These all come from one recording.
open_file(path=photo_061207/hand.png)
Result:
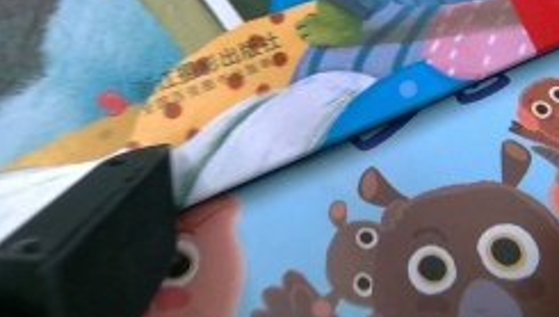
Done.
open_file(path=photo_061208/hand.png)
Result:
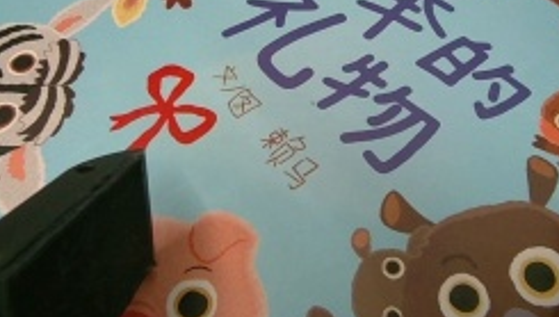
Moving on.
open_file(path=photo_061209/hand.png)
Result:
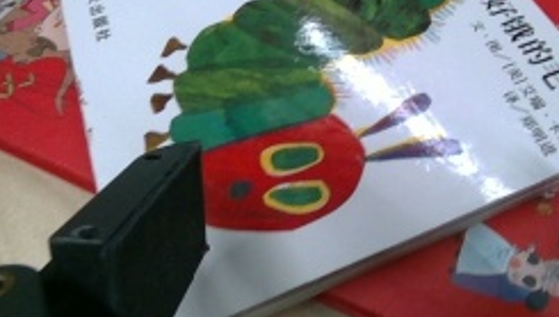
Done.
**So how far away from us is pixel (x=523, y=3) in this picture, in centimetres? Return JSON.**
{"result_cm": 13.5}

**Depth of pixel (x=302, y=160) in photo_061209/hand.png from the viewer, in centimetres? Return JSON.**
{"result_cm": 11.9}

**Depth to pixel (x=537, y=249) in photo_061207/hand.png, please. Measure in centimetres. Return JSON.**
{"result_cm": 9.5}

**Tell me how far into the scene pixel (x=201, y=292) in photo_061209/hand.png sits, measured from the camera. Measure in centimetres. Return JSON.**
{"result_cm": 9.7}

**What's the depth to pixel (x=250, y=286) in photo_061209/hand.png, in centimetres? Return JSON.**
{"result_cm": 10.1}

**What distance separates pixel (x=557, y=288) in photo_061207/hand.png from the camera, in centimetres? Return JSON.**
{"result_cm": 9.1}

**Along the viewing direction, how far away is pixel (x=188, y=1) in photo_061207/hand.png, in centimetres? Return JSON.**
{"result_cm": 10.2}

